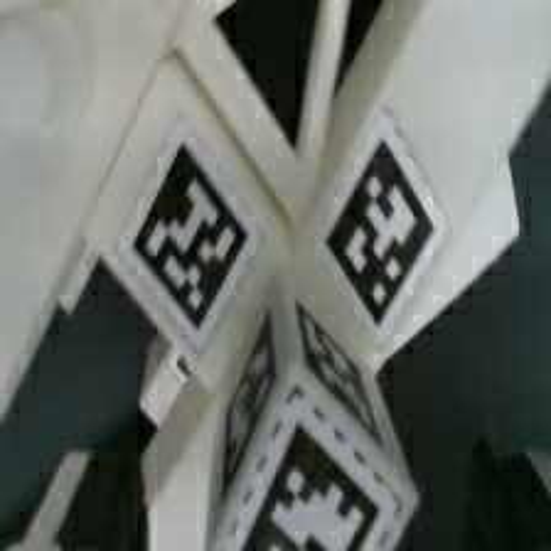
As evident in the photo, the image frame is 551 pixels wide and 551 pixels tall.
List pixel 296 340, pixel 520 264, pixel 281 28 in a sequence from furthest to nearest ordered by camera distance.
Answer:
1. pixel 520 264
2. pixel 281 28
3. pixel 296 340

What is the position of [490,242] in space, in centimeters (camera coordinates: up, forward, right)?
(0.7, 17.3, 9.4)

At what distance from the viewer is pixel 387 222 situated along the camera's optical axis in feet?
0.316

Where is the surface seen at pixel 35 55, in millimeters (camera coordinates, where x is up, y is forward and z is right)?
(22, 72, -45)

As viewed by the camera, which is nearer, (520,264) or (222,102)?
(222,102)

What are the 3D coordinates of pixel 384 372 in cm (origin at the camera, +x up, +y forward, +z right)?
(-3.2, 21.8, 5.9)

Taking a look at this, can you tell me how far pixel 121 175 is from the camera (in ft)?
0.291

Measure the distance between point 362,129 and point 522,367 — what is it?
18.6 cm

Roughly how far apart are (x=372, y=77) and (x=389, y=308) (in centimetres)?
3.3

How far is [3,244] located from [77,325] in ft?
0.394

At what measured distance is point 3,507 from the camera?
216mm

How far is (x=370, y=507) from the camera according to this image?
7.6cm

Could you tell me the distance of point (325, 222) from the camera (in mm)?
95

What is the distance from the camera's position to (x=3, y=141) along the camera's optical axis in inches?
3.20

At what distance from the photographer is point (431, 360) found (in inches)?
8.58

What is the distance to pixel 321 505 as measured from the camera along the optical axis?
0.245ft

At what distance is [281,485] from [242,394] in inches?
0.76

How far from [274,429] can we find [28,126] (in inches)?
2.25

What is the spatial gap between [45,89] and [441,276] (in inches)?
6.08

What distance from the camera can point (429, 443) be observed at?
0.753 ft

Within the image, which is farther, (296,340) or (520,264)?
(520,264)

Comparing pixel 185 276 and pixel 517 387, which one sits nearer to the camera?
pixel 185 276

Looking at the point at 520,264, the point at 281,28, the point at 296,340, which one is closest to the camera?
the point at 296,340
